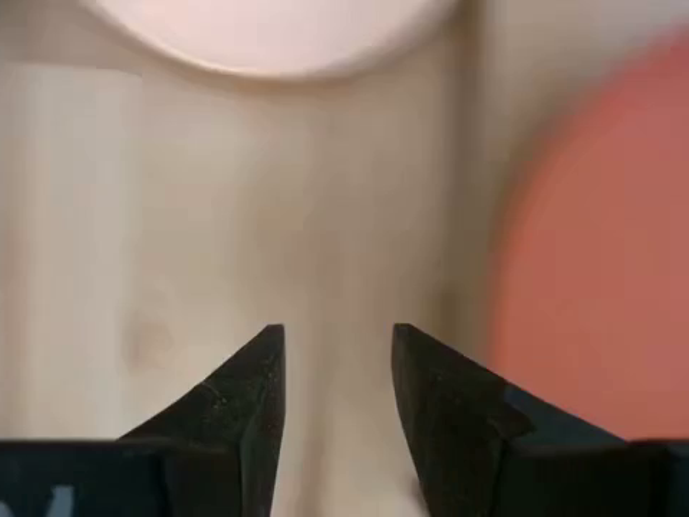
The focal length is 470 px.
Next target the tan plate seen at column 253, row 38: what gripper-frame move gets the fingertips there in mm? 30 mm to the left, 75 mm up, 113 mm forward
